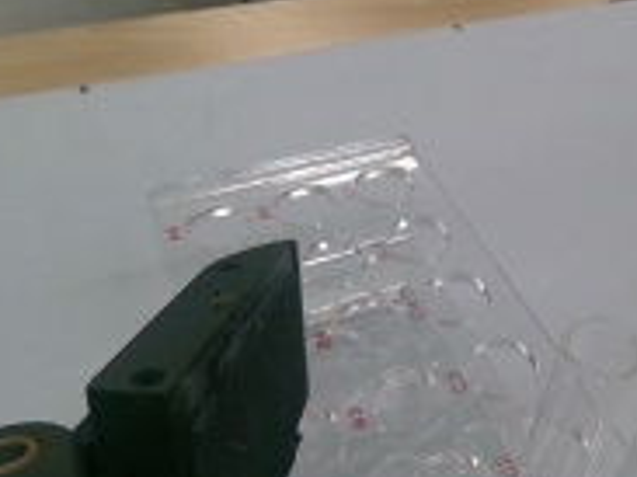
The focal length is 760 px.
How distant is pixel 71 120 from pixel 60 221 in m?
0.071

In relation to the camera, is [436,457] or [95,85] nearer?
[436,457]

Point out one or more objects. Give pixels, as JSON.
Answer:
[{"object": "clear plastic rack", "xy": [339, 262]}]

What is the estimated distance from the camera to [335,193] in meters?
0.223

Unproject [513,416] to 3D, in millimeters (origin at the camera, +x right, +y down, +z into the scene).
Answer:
(44, 40, 165)

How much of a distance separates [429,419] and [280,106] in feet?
0.798

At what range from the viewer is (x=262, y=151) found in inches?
14.03

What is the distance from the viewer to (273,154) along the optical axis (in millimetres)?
354

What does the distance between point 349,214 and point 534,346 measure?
6.6 centimetres

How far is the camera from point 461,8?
1.615 feet

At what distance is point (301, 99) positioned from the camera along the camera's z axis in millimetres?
385

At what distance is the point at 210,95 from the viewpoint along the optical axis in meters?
0.391

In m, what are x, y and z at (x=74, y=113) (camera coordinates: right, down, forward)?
(-0.109, -0.057, 0.385)

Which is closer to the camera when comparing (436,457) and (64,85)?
(436,457)

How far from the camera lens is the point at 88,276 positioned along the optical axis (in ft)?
0.997

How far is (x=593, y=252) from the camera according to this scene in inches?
11.64

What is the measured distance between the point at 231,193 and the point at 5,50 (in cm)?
30.0

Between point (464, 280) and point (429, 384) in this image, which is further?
point (464, 280)
